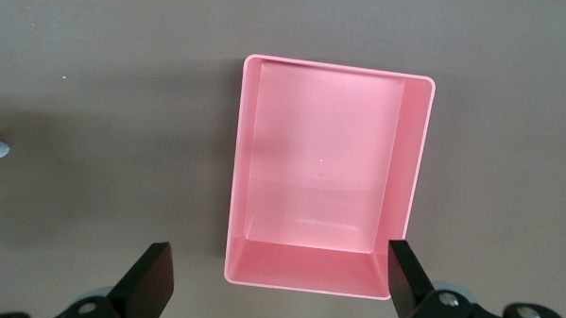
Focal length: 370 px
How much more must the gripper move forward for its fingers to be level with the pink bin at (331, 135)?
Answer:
0.403 m
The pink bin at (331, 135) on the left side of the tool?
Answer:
no
